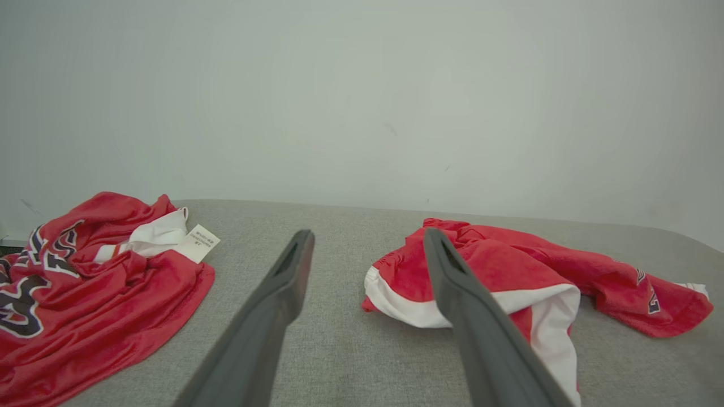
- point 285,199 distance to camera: 0.697 metres
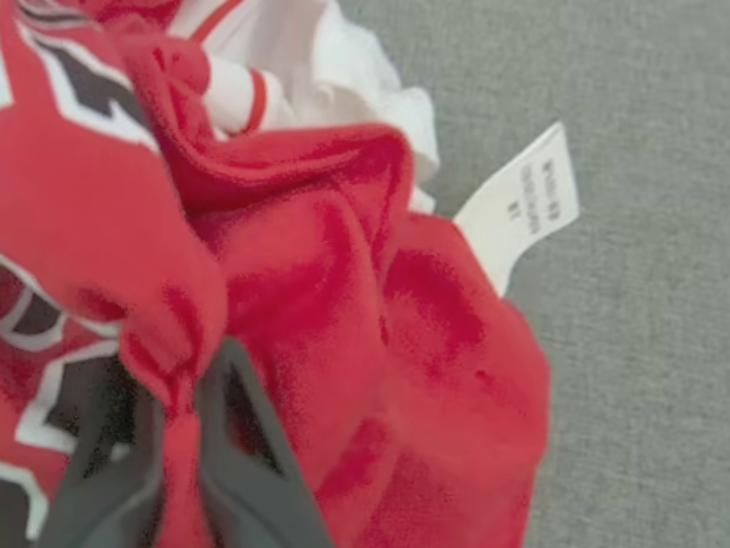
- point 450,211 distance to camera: 0.197 metres
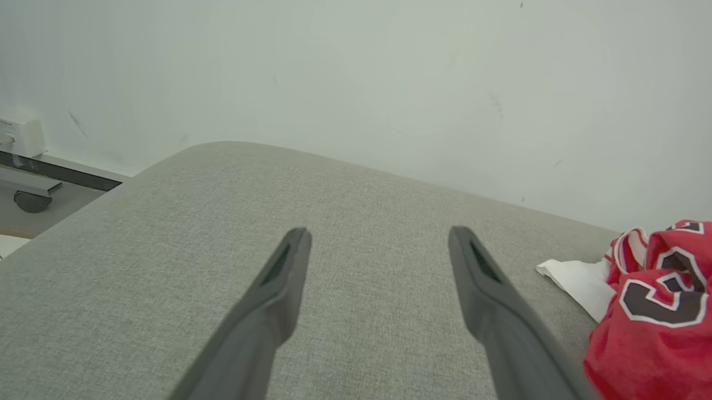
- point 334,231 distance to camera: 0.303 metres
